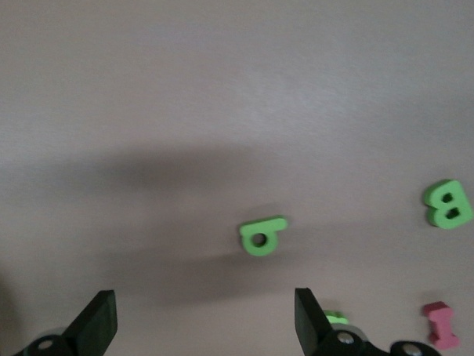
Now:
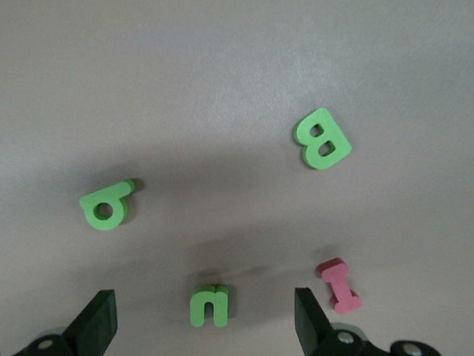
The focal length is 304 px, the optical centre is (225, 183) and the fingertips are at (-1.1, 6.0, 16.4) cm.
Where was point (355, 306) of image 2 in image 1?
[453, 345]
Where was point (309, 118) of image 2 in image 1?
[442, 186]
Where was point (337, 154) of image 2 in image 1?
[460, 219]
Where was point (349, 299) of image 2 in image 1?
[449, 339]
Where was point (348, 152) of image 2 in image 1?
[470, 218]
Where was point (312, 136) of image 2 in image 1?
[442, 202]
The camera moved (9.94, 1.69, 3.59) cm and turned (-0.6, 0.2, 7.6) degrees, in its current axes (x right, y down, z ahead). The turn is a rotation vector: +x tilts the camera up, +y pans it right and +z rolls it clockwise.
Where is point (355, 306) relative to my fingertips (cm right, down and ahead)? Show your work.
Match in image 1: (453, 345)
Lens distortion: small
With the camera's turn undone = (453, 345) rotated by (0.6, -0.2, -7.6) degrees = (469, 309)
Parallax in x = 469 − 355 = 114 px
Pixels from centre = 469 − 225 = 244 px
Depth = (focal length × move right − pixels from centre × move ahead) / parallax = (304 × 9.94 − 244 × 3.59) / 114 = (3021.76 − 875.96) / 114 = 2145.8 / 114 = 18.8 cm
Right of the camera = (x − centre x) × depth / focal length = (355 − 225) × 18.8 / 304 = 8.0 cm
Down from the camera = (y − centre y) × depth / focal length = (306 − 183) × 18.8 / 304 = 7.6 cm
From the fingertips = (right, down, depth) − fingertips = (8.0, 7.6, 18.8) − (-1.1, 6.0, 16.4) = (9.1, 1.6, 2.4) cm
Would closing now pinch that exact spot? no
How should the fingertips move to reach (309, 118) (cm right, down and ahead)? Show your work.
Match in image 1: (442, 186)
Lens distortion: small
With the camera's turn undone = (442, 186) rotated by (0.6, -0.2, -7.6) degrees = (439, 154)
Parallax in x = 439 − 309 = 130 px
Pixels from centre = 439 − 225 = 214 px
Depth = (focal length × move right − pixels from centre × move ahead) / parallax = (304 × 9.94 − 214 × 3.59) / 130 = (3021.76 − 768.26) / 130 = 2253.5 / 130 = 17.3 cm
Right of the camera = (x − centre x) × depth / focal length = (309 − 225) × 17.3 / 304 = 4.8 cm
Down from the camera = (y − centre y) × depth / focal length = (118 − 183) × 17.3 / 304 = -3.7 cm
From the fingertips = (right, down, depth) − fingertips = (4.8, -3.7, 17.3) − (-1.1, 6.0, 16.4) = (5.9, -9.7, 0.9) cm
Would closing now pinch that exact spot? no
